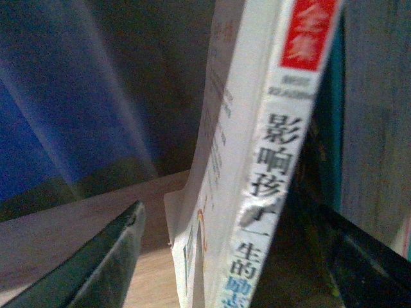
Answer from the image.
In the wrist camera view, aligning the jaws with the teal-edged book @ (x=335, y=96) takes a move of 3.7 cm right and 4.3 cm up.
With respect to the gripper tips, the lateral displacement of the thin white-grey paperback @ (x=257, y=128) is 0.3 cm right.
From the wrist cam's viewpoint, getting the tool on the thin white-grey paperback @ (x=257, y=128) means going up.
Only counting the approach direction, the teal-edged book @ (x=335, y=96) is forward of the fingertip plane by 1.1 cm.
